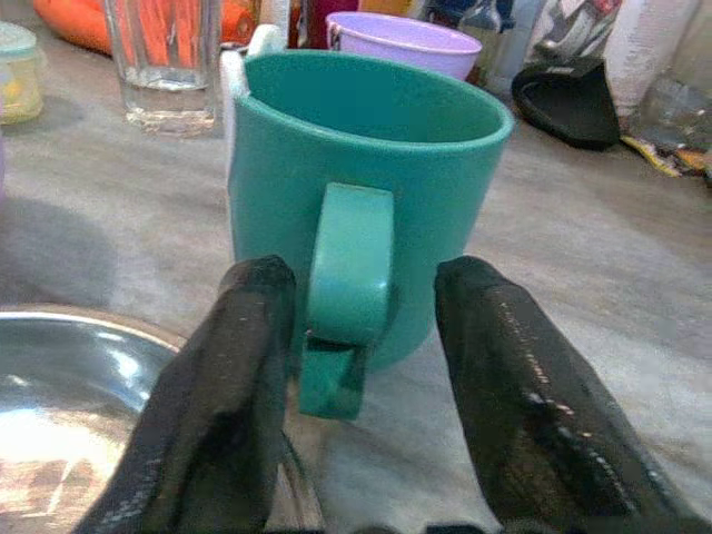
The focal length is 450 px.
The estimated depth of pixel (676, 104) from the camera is 41.5 cm.
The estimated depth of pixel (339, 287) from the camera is 8.4 cm.
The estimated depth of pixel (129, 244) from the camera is 19.8 cm.
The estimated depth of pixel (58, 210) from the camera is 21.1 cm.
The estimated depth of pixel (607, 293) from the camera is 22.1 cm.
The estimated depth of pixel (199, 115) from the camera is 29.9 cm.
